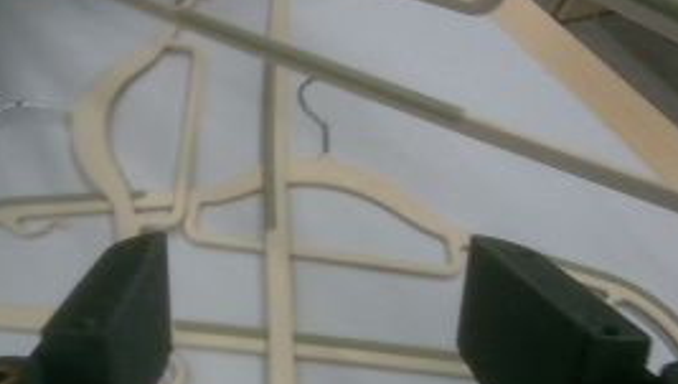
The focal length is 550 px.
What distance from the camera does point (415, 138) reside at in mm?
376

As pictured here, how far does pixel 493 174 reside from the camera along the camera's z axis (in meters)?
0.37

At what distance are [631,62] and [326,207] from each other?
5.812 feet

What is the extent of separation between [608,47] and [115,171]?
1.85 metres

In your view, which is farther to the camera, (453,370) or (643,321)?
(643,321)

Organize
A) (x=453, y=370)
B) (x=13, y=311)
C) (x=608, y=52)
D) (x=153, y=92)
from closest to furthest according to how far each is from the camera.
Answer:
(x=13, y=311), (x=453, y=370), (x=153, y=92), (x=608, y=52)

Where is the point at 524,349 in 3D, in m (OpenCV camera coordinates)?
(0.027, 0.023, 0.084)

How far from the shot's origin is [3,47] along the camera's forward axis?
1.106ft

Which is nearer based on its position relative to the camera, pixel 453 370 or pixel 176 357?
pixel 176 357

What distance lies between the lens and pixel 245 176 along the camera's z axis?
31.9 centimetres

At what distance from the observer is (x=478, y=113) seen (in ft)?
1.33

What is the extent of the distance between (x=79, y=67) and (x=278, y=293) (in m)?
0.20

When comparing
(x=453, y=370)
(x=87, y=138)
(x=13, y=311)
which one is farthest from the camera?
(x=87, y=138)

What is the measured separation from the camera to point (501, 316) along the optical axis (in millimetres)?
90

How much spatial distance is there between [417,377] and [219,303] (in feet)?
0.34

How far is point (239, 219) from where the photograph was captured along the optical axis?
0.30 m

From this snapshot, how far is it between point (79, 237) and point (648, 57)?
1959 millimetres

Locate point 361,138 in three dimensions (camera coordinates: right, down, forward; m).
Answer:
(0.013, -0.034, 0.364)

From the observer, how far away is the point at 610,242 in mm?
360

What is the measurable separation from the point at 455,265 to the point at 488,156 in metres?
0.10

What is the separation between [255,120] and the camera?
0.35 m

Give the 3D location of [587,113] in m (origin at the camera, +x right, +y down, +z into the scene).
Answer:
(0.180, -0.057, 0.438)

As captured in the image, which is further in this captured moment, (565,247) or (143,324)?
(565,247)
